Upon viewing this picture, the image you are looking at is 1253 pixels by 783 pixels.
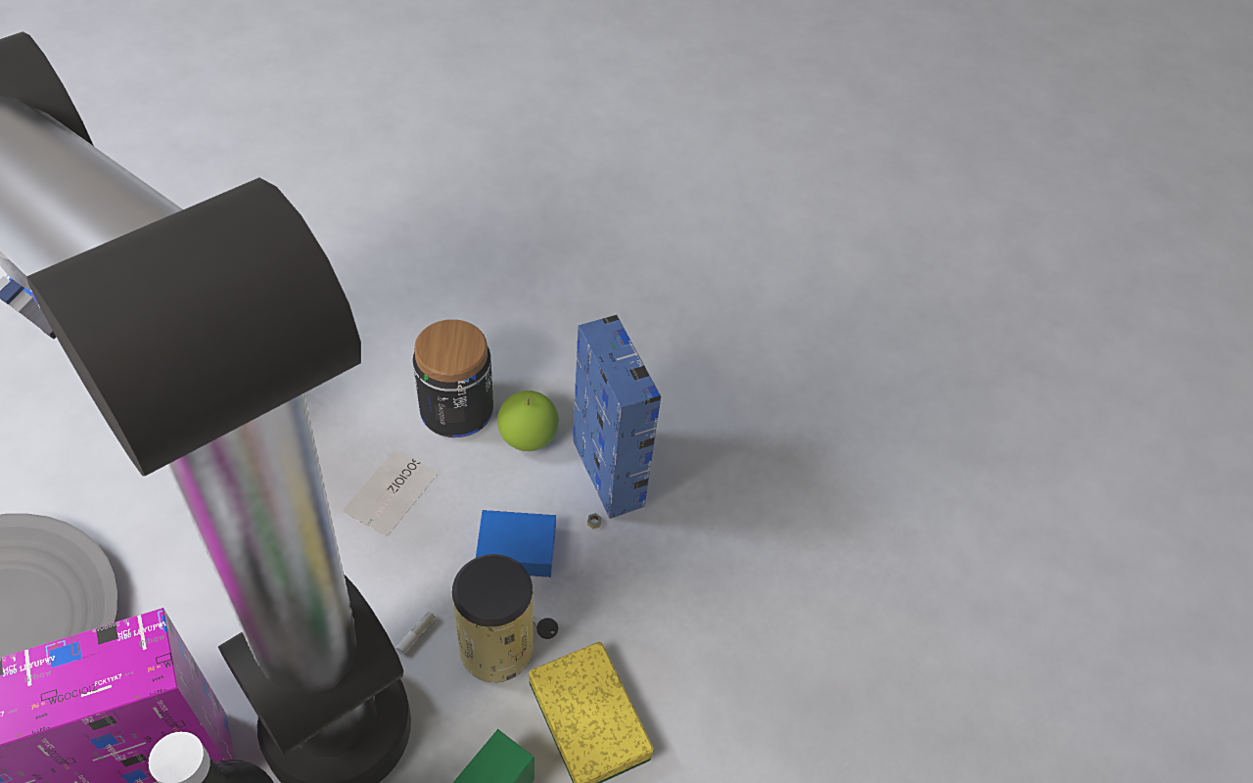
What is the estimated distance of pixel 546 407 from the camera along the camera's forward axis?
43.89 inches

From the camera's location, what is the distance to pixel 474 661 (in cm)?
96.3

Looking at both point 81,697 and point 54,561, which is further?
point 54,561

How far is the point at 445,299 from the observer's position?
1.26 metres

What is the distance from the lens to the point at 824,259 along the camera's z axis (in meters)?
1.34

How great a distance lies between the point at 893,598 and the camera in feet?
3.51

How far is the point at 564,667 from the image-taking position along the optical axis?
0.98 m

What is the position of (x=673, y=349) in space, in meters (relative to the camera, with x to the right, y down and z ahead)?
(0.053, -0.046, 1.239)

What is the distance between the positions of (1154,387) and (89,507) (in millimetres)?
1128

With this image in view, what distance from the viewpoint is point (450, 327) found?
3.599 feet

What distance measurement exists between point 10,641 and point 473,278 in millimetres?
589

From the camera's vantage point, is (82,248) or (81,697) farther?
(81,697)

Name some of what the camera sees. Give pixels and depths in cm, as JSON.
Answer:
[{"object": "sponge", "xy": [590, 715], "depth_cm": 95.5}]

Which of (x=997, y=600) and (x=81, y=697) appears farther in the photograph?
(x=997, y=600)

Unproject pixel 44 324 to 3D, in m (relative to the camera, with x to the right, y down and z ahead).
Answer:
(-0.454, -0.052, 0.871)

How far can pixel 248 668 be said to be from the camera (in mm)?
793

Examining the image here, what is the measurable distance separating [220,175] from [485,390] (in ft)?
1.66

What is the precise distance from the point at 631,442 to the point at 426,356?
22.3 centimetres
